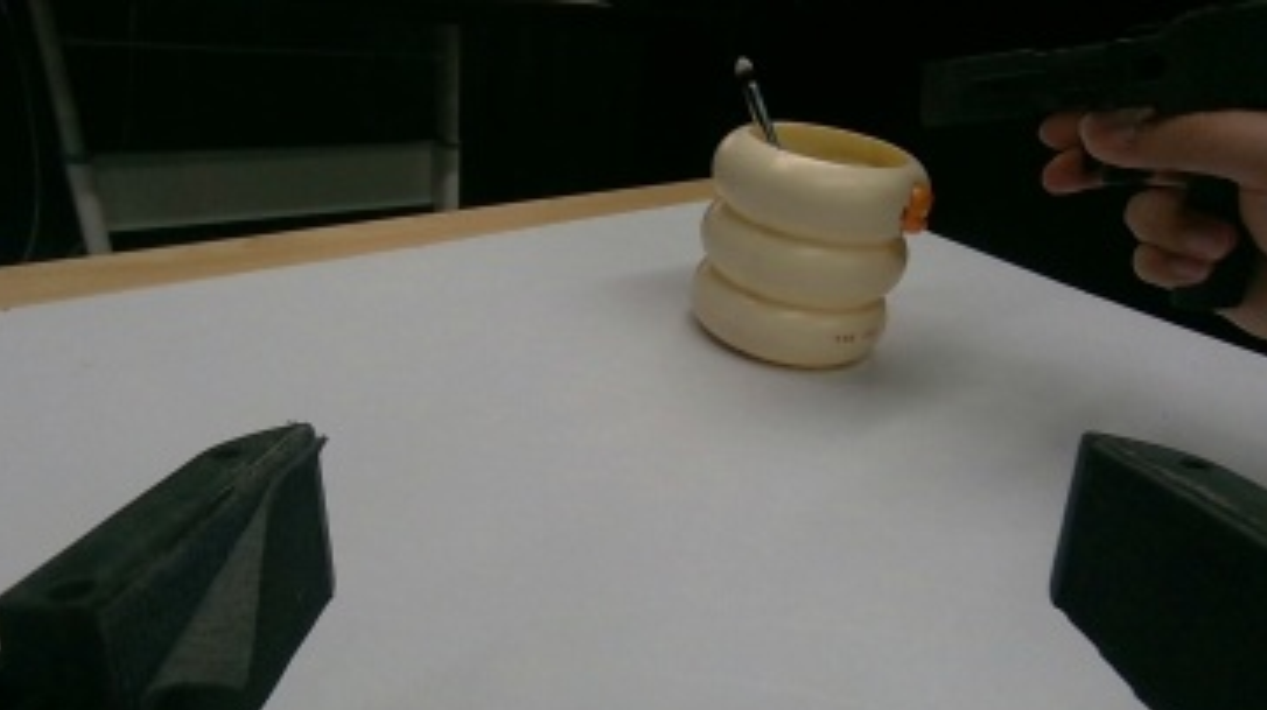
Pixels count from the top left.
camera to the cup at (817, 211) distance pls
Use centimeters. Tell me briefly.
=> Along the camera's viewing axis, the cup at (817, 211) is 33.0cm out.
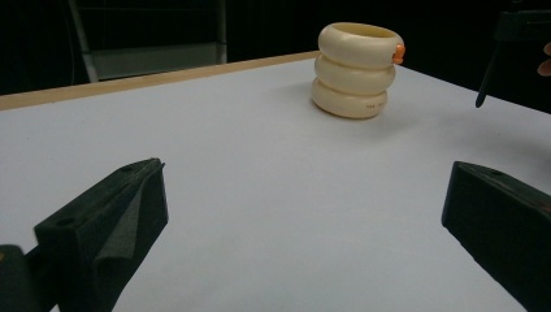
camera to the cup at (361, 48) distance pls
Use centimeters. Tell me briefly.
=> Along the camera's viewing axis, the cup at (361, 48) is 30.8cm out.
